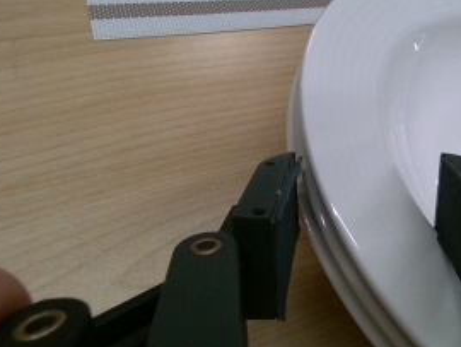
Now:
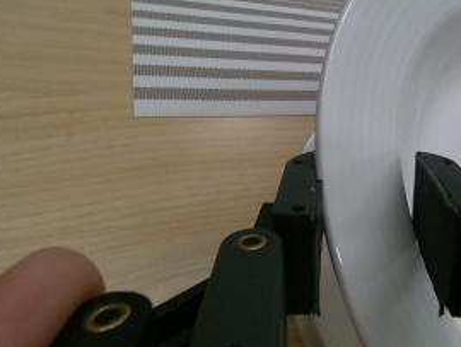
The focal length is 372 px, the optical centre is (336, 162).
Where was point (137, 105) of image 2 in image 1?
[95, 26]
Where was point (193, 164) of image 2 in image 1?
[174, 91]
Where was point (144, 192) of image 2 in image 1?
[119, 128]
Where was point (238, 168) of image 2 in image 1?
[228, 91]
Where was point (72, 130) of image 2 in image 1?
[19, 62]
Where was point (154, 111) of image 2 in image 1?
[118, 33]
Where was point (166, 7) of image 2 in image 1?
out of view
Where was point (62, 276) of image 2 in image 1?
on the gripper
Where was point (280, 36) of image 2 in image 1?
out of view
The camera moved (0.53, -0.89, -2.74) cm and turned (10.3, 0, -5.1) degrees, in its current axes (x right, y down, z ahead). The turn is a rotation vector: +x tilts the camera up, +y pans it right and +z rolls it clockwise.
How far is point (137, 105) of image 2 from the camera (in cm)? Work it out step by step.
Match in image 1: (95, 26)
Lens distortion: small
Corrected for the turn = (95, 26) rotated by (-10.3, 0, 5.1) degrees = (117, 78)
Parallax in y = 78 − 105 = -27 px
Pixels from centre = 78 − 162 = -84 px
Depth = (focal length × move down − pixels from centre × move ahead) / parallax = (372 × (-0.89) − (-84) × (-2.74)) / (-27) = (-331.08 − 230.16) / (-27) = -561.24 / (-27) = 20.8 cm
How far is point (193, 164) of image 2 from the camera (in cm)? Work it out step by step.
Match in image 1: (174, 91)
Lens distortion: small
Corrected for the turn = (174, 91) rotated by (-10.3, 0, 5.1) degrees = (181, 145)
Parallax in y = 145 − 164 = -19 px
Pixels from centre = 145 − 162 = -17 px
Depth = (focal length × move down − pixels from centre × move ahead) / parallax = (372 × (-0.89) − (-17) × (-2.74)) / (-19) = (-331.08 − 46.58) / (-19) = -377.66 / (-19) = 19.9 cm
